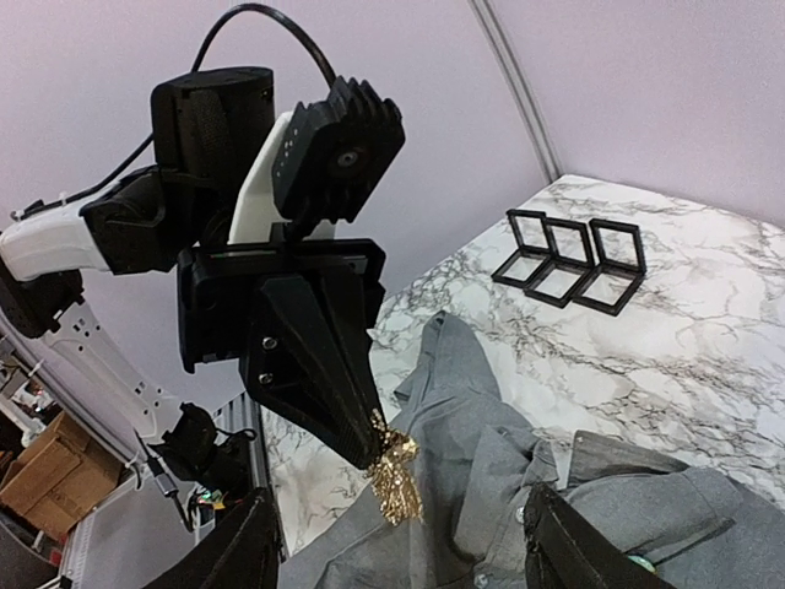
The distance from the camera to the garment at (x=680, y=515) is 0.205m.
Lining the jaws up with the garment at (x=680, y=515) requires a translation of 0.189m to the right and 0.134m down.
